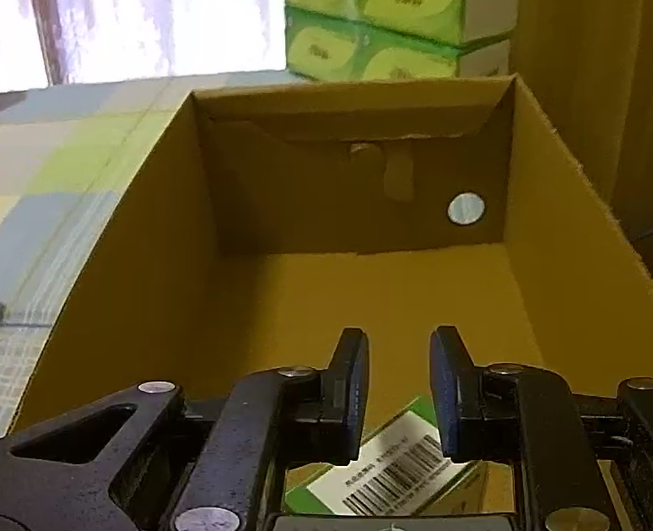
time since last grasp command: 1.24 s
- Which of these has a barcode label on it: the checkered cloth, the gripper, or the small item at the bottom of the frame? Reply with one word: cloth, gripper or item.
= Item
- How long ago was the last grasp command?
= 1.24 s ago
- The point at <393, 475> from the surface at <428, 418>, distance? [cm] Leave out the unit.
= 2.3
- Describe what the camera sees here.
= A black two-finger gripper is over an open brown cardboard box with a small green and white barcoded item near the fingers, and a checkered cloth and green packages are behind.
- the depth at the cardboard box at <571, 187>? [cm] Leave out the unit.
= 28.2
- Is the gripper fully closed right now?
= No, there's a clear gap between the two fingers.
